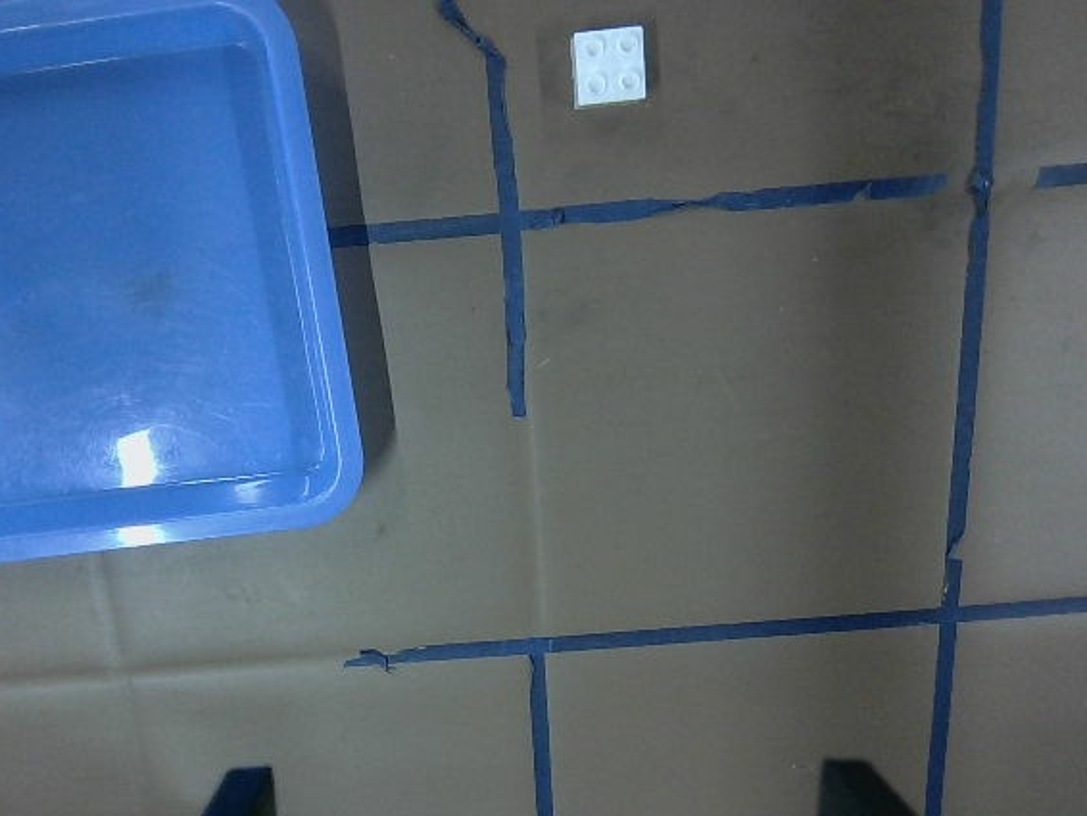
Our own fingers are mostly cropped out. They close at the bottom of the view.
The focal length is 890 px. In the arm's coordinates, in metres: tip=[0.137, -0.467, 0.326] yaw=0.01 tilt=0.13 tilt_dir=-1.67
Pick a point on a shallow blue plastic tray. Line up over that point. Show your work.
Shallow blue plastic tray: pixel (102, 363)
Spot straight below the gripper: (508, 432)
Offset right in the image ≈ -0.216 m
Offset up in the image ≈ 0.040 m
Image right, in the arm's axes = (cos(yaw), sin(yaw)) = (cos(0.01), sin(0.01)) = (1.000, 0.010)
Image up, in the arm's axes = (-sin(yaw), cos(yaw)) = (-0.010, 1.000)
Move = offset right × image right + offset up × image up = -0.216 × (1.000, 0.010) + 0.040 × (-0.010, 1.000) = (-0.216, 0.038) m
Goal = tip + move = (0.137, -0.467) + (-0.216, 0.038) = (-0.079, -0.429) m
Length of the move = √((-0.216)² + 0.038²) = 0.219 m
Lined up already (within 0.02 m)? 0.219 ≥ 0.02, so no
